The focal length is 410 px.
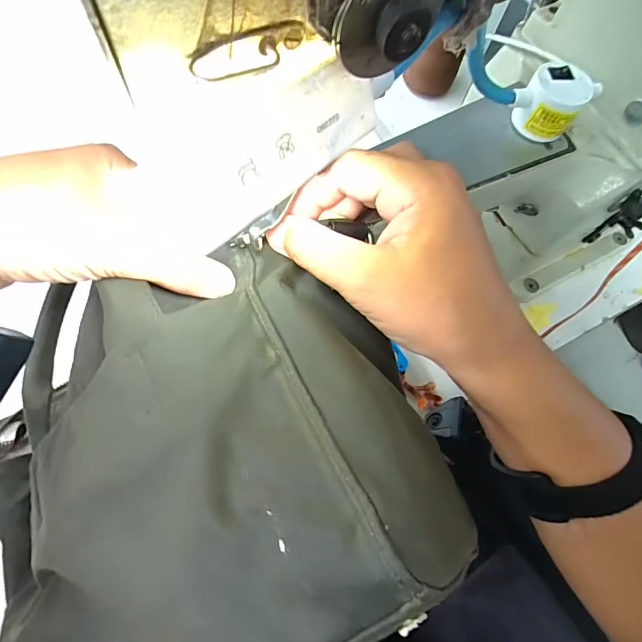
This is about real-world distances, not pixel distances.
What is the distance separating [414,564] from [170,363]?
0.399ft

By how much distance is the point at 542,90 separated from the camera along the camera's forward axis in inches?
9.71

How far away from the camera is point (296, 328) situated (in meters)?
0.187

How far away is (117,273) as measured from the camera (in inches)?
7.54

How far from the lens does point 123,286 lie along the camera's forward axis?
0.197 meters

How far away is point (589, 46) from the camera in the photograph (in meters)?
0.267

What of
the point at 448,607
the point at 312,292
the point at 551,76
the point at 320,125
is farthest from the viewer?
the point at 448,607

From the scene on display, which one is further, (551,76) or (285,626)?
(551,76)

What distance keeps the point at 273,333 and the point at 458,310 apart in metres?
0.082

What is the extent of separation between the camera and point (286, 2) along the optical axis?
0.097 metres

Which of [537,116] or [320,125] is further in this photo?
[537,116]

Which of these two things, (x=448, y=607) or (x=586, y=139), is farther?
(x=448, y=607)

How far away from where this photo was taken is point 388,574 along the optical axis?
0.407 feet

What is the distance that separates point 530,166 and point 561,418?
0.162 metres

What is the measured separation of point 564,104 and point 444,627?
44.2cm

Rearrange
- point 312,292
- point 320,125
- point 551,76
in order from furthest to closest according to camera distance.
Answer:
point 551,76, point 312,292, point 320,125

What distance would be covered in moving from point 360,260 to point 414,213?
3.1 centimetres

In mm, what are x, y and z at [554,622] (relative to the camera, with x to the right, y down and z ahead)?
(203, 262, 357)

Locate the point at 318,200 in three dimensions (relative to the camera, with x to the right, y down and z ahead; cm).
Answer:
(-0.1, -6.1, 20.6)

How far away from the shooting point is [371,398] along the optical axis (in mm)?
168

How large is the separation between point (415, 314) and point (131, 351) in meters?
0.128

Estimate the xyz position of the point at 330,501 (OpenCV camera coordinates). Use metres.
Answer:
(0.003, 0.062, 0.142)

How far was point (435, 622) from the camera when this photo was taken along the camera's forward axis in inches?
15.38
